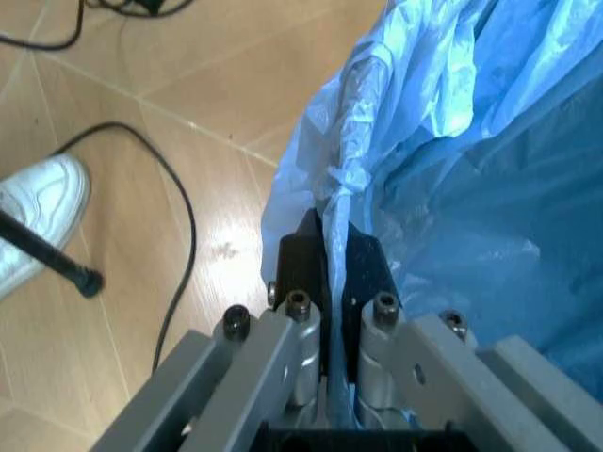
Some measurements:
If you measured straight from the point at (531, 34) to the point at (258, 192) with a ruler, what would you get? About 41.6 centimetres
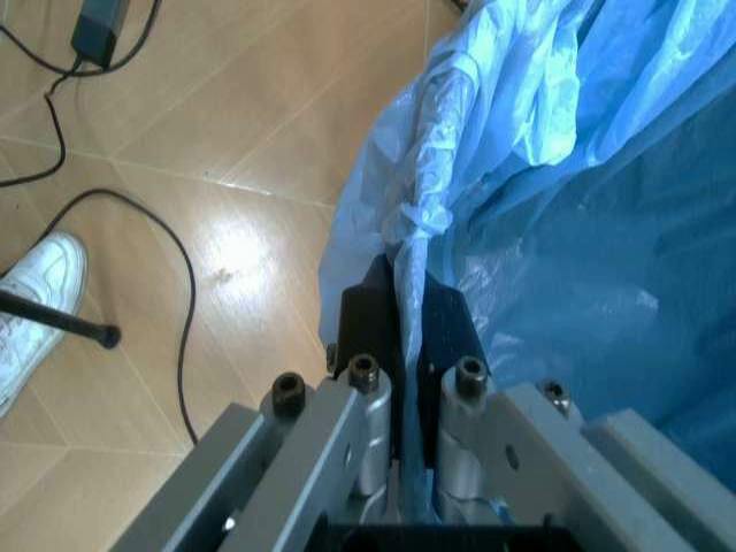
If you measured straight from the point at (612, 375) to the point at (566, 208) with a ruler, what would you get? About 7.9 centimetres
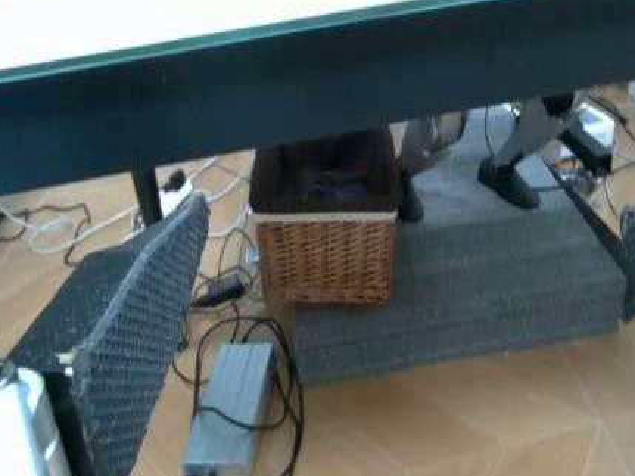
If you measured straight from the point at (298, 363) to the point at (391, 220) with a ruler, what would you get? About 32.1 centimetres
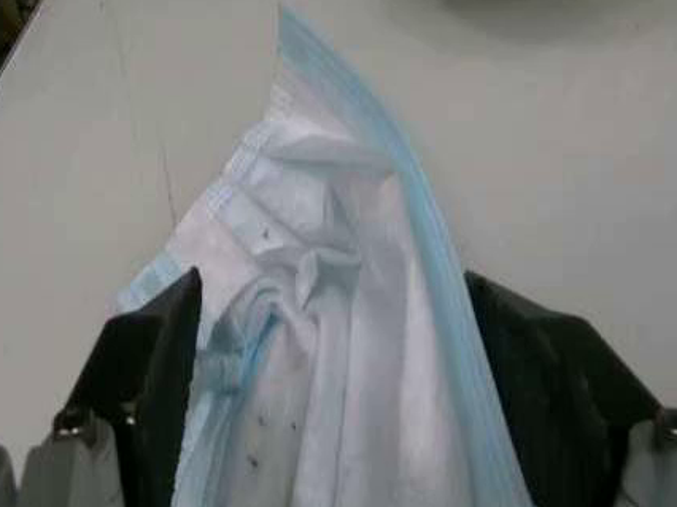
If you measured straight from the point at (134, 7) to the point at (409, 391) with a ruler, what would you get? About 20.7 centimetres
